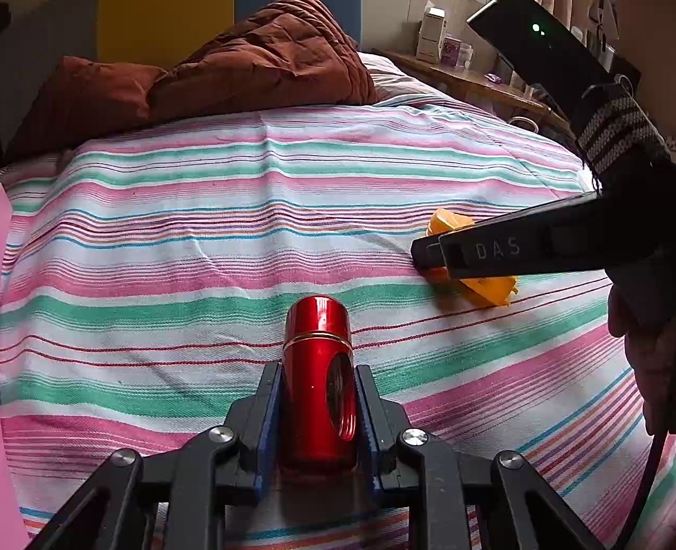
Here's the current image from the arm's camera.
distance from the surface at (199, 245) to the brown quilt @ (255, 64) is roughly 27 cm
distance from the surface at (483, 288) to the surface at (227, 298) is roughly 13 cm
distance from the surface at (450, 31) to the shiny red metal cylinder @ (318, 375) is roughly 156 cm
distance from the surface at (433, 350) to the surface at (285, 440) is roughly 8 cm
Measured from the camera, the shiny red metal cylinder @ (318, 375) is 10 cm away.
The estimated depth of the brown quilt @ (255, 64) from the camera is 30 cm.
